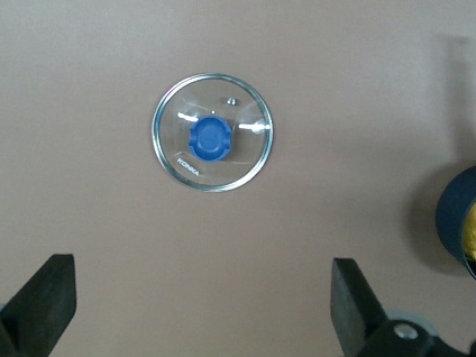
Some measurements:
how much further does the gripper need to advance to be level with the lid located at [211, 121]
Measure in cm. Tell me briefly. The axial distance from the jaws to the lid located at [211, 121] is 41.7 centimetres.
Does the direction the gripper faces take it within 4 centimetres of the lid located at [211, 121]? yes
